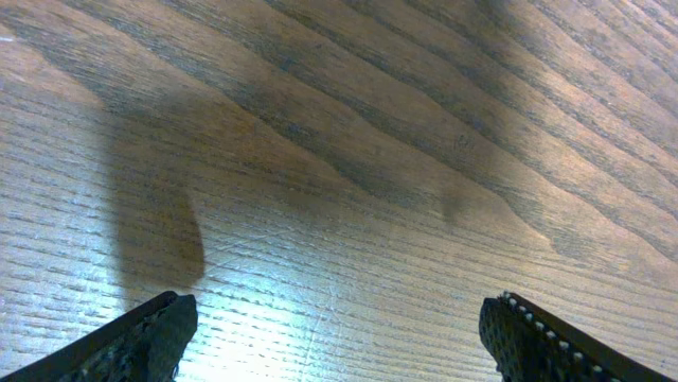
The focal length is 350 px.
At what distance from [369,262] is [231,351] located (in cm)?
5.4

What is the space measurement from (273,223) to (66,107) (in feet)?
0.206

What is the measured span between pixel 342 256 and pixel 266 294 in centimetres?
2.8

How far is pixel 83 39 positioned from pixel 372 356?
0.433ft

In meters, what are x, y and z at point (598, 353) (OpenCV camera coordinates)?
(0.048, 0.031, 0.064)

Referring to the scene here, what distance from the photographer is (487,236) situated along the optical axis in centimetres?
12.8

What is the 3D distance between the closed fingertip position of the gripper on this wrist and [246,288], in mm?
33

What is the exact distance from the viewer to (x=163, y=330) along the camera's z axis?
83 mm

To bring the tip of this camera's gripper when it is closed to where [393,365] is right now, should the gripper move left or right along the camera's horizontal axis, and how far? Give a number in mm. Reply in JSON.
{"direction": "right", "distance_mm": 21}

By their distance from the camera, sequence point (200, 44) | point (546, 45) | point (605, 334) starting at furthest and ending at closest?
point (605, 334), point (546, 45), point (200, 44)

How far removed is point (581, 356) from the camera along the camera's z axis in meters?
0.063

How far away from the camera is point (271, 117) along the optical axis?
4.00 inches

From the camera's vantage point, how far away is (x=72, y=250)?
0.096m

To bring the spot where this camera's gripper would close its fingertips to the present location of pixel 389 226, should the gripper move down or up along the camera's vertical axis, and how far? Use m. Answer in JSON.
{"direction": "up", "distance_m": 0.022}

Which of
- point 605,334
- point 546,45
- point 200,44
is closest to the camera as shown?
point 200,44

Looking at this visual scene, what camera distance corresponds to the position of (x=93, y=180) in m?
0.094

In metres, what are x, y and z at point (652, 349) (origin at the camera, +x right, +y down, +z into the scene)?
(0.149, 0.076, 0.163)

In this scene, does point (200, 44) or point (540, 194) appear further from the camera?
point (540, 194)

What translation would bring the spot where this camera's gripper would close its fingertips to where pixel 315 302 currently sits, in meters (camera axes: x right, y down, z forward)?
(-0.008, 0.004, 0.022)

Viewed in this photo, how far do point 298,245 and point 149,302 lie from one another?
0.145 ft

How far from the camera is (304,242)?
0.112 meters

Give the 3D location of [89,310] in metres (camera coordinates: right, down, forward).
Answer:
(-0.074, 0.035, 0.100)

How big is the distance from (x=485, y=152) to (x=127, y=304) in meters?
0.126

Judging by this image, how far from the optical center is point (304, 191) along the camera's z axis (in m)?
0.108

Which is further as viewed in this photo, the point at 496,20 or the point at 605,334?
the point at 605,334

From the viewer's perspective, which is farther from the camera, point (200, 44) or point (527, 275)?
point (527, 275)

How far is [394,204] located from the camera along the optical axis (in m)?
0.116
